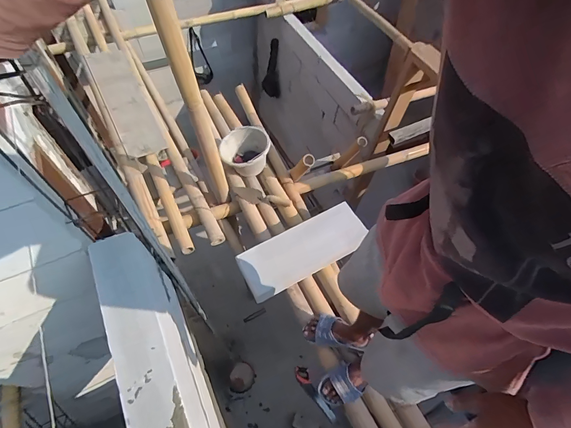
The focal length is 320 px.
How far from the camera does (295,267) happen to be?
127.0 centimetres

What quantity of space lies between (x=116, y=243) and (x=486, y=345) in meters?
0.751

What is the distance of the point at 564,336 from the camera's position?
35.0 cm

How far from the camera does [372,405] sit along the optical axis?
114.3cm

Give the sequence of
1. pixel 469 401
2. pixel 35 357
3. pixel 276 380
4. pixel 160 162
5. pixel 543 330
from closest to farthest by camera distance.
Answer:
pixel 543 330 → pixel 469 401 → pixel 35 357 → pixel 160 162 → pixel 276 380

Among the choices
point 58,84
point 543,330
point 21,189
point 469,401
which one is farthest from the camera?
point 58,84

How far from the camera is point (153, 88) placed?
196.6cm

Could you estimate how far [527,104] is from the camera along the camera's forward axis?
0.199m

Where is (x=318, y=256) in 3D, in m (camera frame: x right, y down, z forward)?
(0.133, 0.175, 1.301)

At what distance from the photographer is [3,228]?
0.565 metres

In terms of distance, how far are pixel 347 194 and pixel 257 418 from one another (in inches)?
71.41

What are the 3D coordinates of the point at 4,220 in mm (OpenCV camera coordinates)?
(-488, 12, 552)

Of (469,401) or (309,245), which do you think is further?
(309,245)

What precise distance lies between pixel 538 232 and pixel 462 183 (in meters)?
0.060

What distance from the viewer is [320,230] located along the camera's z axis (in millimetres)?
1341

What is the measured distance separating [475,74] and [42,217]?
699 millimetres

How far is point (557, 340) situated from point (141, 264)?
2.615 ft

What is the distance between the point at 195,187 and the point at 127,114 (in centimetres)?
58.1

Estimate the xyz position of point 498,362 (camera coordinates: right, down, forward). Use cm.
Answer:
(30.4, 21.1, 45.2)

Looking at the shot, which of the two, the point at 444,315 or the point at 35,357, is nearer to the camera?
the point at 444,315

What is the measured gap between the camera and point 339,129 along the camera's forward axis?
2.368 metres

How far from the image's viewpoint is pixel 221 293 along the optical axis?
2769 mm

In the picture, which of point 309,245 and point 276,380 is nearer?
point 309,245
